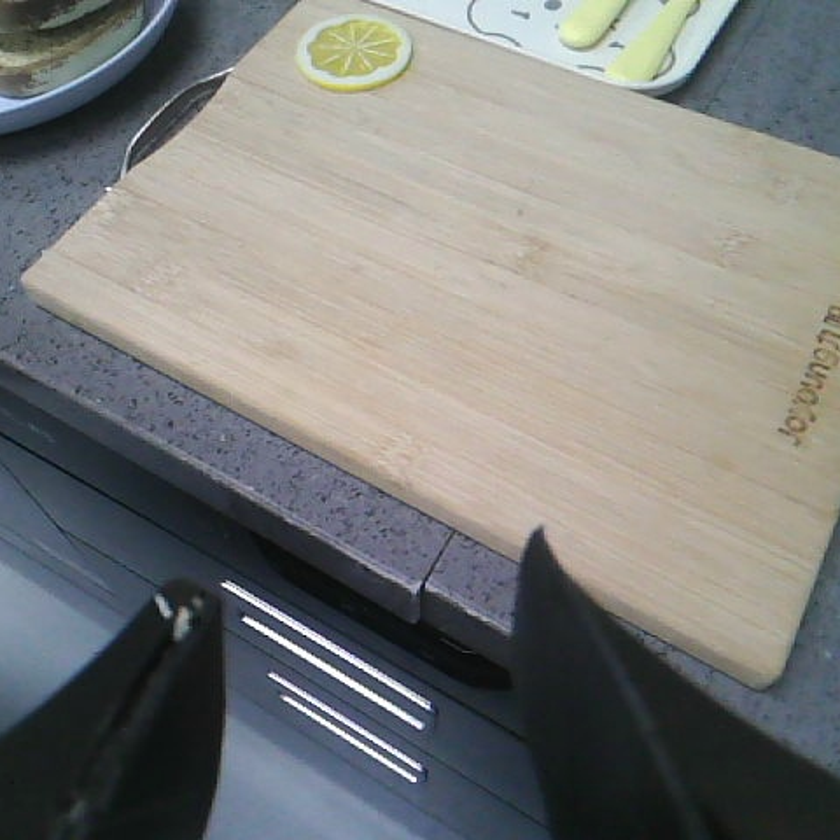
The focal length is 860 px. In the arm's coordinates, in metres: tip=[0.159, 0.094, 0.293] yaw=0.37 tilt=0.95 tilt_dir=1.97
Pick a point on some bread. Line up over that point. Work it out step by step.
Bread: pixel (9, 62)
Spot straight below the gripper: (392, 825)
Offset right in the picture ≈ -0.178 m
Offset up in the picture ≈ 0.351 m
Picture right, in the arm's axes = (cos(yaw), sin(yaw)) = (cos(0.37), sin(0.37)) = (0.932, 0.362)
Picture up, in the arm's axes = (-sin(yaw), cos(yaw)) = (-0.362, 0.932)
Move = offset right × picture right + offset up × picture up = -0.178 × (0.932, 0.362) + 0.351 × (-0.362, 0.932) = (-0.293, 0.263) m
Target = tip + move = (0.159, 0.094) + (-0.293, 0.263) = (-0.134, 0.357) m
Distance to move = √((-0.293)² + 0.263²) = 0.394 m
Already lined up (within 0.02 m)? 0.394 ≥ 0.02, so no
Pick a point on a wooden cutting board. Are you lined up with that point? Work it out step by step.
Wooden cutting board: pixel (538, 296)
Spot straight below the gripper: (392, 825)
Offset right in the picture ≈ 0.069 m
Offset up in the picture ≈ 0.194 m
Picture right, in the arm's axes = (cos(yaw), sin(yaw)) = (cos(0.37), sin(0.37)) = (0.932, 0.362)
Picture up, in the arm's axes = (-sin(yaw), cos(yaw)) = (-0.362, 0.932)
Move = offset right × picture right + offset up × picture up = 0.069 × (0.932, 0.362) + 0.194 × (-0.362, 0.932) = (-0.006, 0.206) m
Target = tip + move = (0.159, 0.094) + (-0.006, 0.206) = (0.153, 0.300) m
Distance to move = √((-0.006)² + 0.206²) = 0.206 m
Lined up (within 0.02 m)? 0.206 ≥ 0.02, so no
